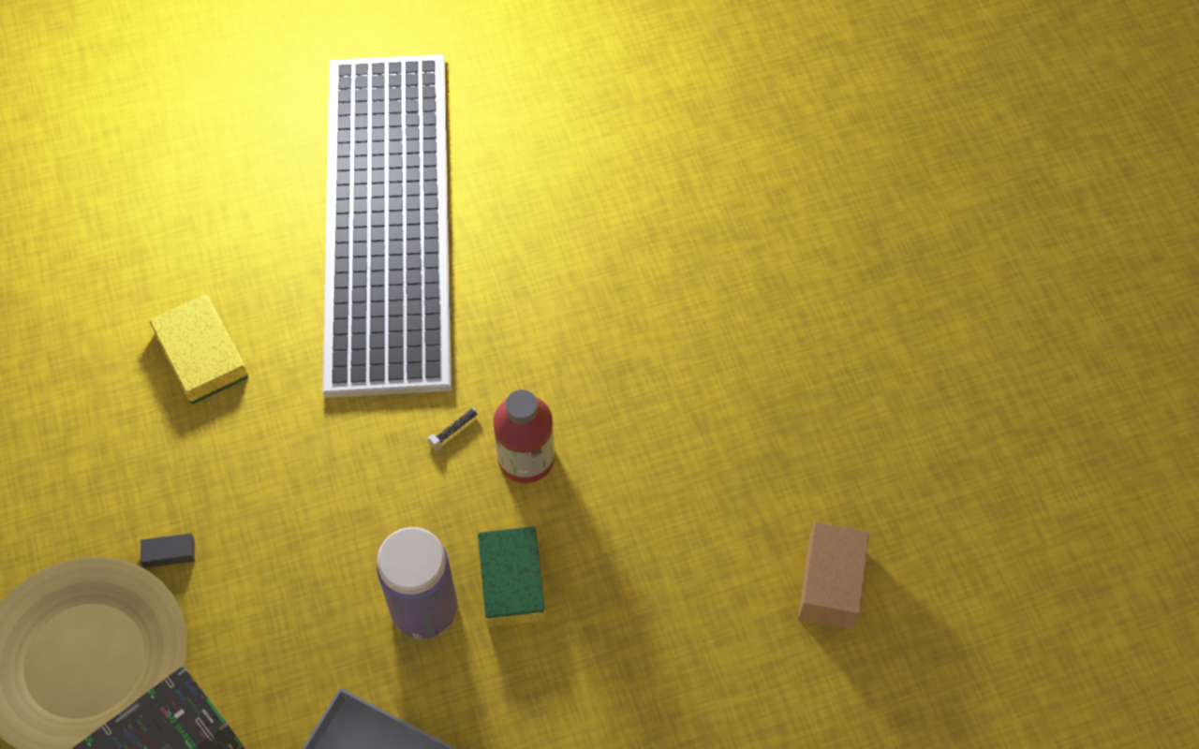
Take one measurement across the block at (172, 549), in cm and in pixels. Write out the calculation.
Real size ≈ 5.2 cm
Edge pixels: (140, 554), (194, 547)
Size in the image = √((194 − 140)² + (554 − 547)²) = 54 px
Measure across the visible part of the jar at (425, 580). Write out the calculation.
Real size ≈ 6.2 cm
Edge pixels: (384, 593), (451, 572)
Size in the image = √((451 − 384)² + (593 − 572)²) = 70 px
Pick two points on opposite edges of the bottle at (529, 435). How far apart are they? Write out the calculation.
Real size ≈ 5.6 cm
Edge pixels: (494, 439), (553, 433)
Size in the image = √((553 − 494)² + (439 − 433)²) = 59 px
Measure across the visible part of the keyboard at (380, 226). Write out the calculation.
Real size ≈ 12.9 cm
Edge pixels: (327, 227), (447, 225)
Size in the image = √((447 − 327)² + (227 − 225)²) = 120 px
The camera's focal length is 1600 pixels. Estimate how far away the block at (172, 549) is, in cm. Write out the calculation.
Distance from the camera = focal length × real size / size in the image = 1600 × 5.2 / 54 = 154.1 cm
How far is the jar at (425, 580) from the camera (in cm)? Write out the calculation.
Distance from the camera = focal length × real size / size in the image = 1600 × 6.2 / 70 = 141.7 cm
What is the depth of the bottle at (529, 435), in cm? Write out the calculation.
Distance from the camera = focal length × real size / size in the image = 1600 × 5.6 / 59 = 151.9 cm
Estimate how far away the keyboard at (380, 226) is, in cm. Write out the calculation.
Distance from the camera = focal length × real size / size in the image = 1600 × 12.9 / 120 = 172.0 cm
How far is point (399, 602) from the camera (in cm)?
142.9
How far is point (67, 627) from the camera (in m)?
1.515
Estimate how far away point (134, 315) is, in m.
1.685
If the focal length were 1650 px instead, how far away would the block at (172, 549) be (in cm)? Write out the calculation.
Distance from the camera = focal length × real size / size in the image = 1650 × 5.2 / 54 = 158.9 cm
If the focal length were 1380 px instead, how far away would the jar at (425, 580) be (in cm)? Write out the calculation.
Distance from the camera = focal length × real size / size in the image = 1380 × 6.2 / 70 = 122.2 cm
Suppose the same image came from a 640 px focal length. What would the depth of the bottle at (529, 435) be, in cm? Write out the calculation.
Distance from the camera = focal length × real size / size in the image = 640 × 5.6 / 59 = 60.7 cm
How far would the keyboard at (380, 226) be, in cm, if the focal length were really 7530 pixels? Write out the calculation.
Distance from the camera = focal length × real size / size in the image = 7530 × 12.9 / 120 = 809.5 cm
